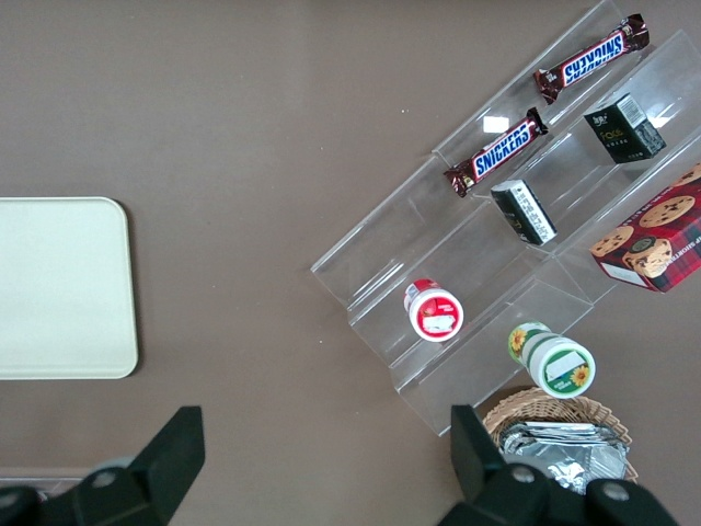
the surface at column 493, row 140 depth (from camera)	56.1 cm.
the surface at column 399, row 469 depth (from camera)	66.1 cm.
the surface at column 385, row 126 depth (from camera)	58.9 cm.
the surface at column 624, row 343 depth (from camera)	62.9 cm.
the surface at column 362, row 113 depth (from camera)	58.6 cm.
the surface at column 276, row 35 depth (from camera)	57.4 cm.
